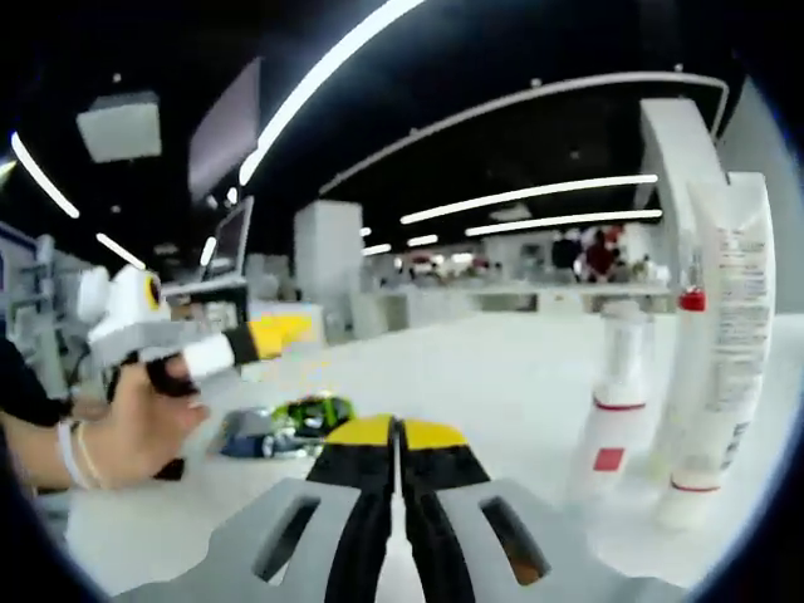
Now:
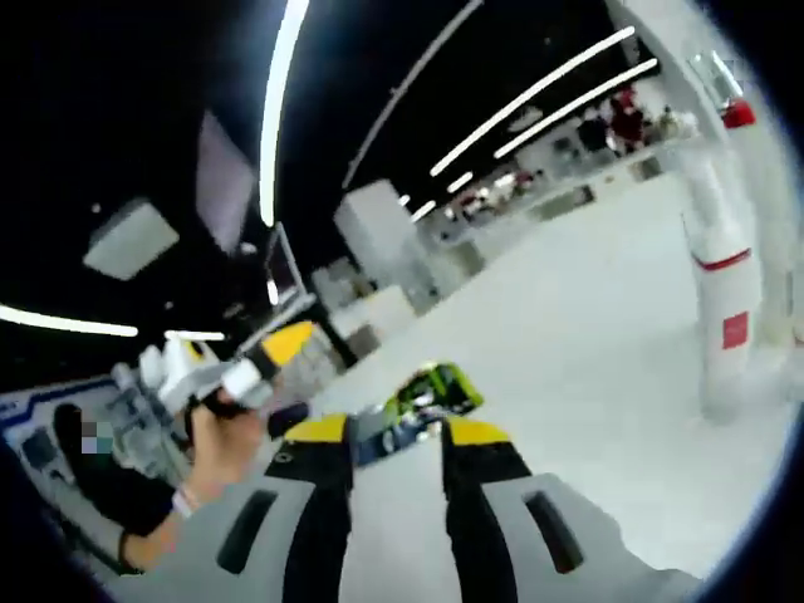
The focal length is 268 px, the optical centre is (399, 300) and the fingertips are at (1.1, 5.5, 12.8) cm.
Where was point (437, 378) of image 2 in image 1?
[330, 408]
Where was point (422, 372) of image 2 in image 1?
[317, 397]
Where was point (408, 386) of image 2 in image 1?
[300, 404]
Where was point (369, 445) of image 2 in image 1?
[248, 443]
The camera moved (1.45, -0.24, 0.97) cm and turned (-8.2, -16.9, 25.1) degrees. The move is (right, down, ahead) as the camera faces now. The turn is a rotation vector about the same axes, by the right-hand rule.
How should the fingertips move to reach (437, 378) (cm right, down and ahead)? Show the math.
Match in image 1: (330, 408)
Lens distortion: too large to triangulate
Estimated depth ≈ 28.3 cm
Right of the camera ≈ 4.2 cm
Down from the camera ≈ 8.6 cm
Offset = (right, down, depth) - fingertips = (4.2, 8.6, 28.3) - (1.1, 5.5, 12.8) = (3.1, 3.1, 15.5) cm
Is that point where the fingertips would close? no
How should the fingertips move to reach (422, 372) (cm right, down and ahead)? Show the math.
Match in image 1: (317, 397)
Lens distortion: too large to triangulate
Estimated depth ≈ 32.0 cm
Right of the camera ≈ 2.8 cm
Down from the camera ≈ 8.9 cm
Offset = (right, down, depth) - fingertips = (2.8, 8.9, 32.0) - (1.1, 5.5, 12.8) = (1.7, 3.4, 19.2) cm
Is that point where the fingertips would close? no
